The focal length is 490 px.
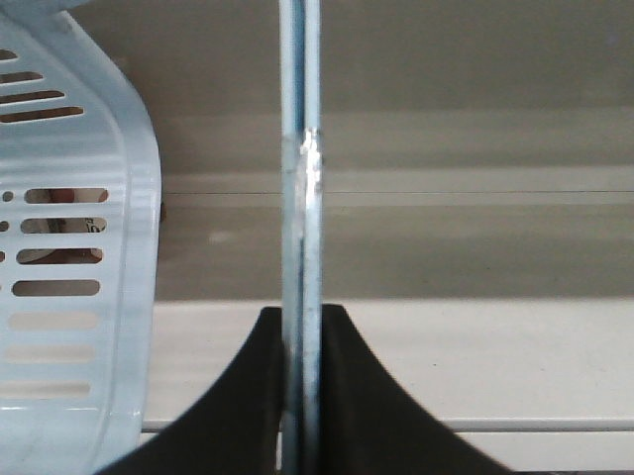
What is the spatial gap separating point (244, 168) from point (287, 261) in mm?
414

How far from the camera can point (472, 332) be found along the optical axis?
0.404 metres

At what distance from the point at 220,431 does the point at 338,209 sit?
0.529 meters

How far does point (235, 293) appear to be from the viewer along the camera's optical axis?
45.9 centimetres

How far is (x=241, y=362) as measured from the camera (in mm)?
89

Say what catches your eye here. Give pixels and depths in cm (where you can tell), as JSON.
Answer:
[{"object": "thin pale blue handle", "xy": [301, 177], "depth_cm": 10.0}, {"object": "basket", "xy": [68, 257]}]

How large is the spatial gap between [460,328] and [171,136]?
0.359 meters

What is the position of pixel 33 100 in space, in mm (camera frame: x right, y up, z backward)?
(-140, 60, -256)

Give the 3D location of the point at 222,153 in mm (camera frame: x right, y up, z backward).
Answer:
(-87, 67, -519)

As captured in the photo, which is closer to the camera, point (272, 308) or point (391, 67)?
point (272, 308)

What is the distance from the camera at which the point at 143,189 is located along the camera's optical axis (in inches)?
10.97

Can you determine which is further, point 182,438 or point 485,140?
point 485,140

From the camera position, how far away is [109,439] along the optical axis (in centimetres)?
24.2

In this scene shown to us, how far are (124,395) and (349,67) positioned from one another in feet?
1.269

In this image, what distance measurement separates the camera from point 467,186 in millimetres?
627

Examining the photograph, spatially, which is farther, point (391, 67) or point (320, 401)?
point (391, 67)

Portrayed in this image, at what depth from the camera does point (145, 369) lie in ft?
0.839

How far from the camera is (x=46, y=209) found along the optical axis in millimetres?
289
